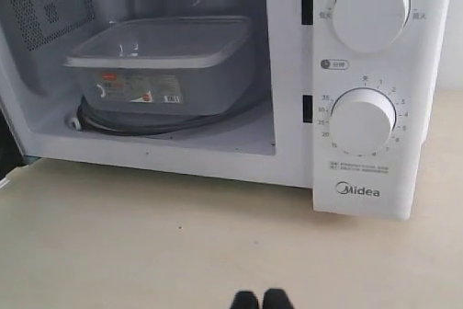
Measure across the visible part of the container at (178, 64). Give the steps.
Actual span ≈ 18.7 cm
Edge pixels: (74, 69), (254, 64)
Span in the image = √((254 - 74)² + (69 - 64)²) = 180 px
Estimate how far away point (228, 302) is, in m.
0.341
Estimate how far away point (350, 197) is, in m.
0.369
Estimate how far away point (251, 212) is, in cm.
42.8
